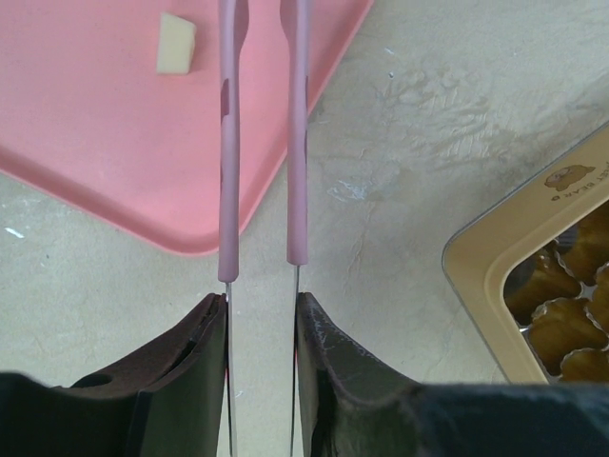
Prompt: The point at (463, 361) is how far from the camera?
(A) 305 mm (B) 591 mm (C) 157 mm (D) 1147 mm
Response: A

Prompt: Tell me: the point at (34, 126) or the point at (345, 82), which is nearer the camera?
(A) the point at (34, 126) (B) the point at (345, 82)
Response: A

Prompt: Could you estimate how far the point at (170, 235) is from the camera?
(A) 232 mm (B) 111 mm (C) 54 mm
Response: A

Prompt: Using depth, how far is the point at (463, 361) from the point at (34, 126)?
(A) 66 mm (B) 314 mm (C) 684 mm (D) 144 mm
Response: B

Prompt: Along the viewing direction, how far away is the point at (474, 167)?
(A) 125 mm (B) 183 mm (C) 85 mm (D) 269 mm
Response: D

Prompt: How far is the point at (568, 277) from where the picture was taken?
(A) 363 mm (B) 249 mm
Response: B

